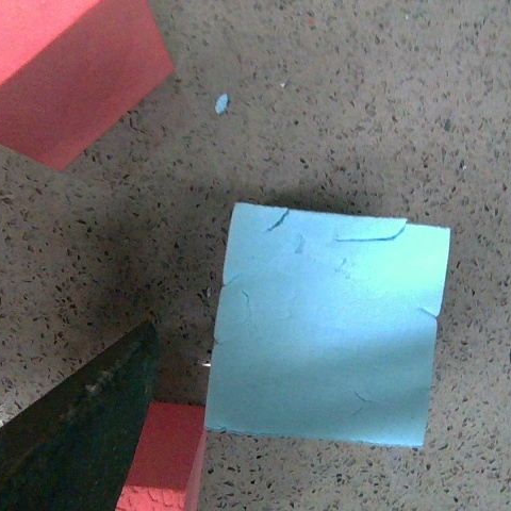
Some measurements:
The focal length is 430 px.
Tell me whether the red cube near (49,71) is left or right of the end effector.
left

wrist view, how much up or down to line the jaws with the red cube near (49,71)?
up 5.5 cm

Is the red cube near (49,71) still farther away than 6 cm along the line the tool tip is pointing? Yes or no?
no

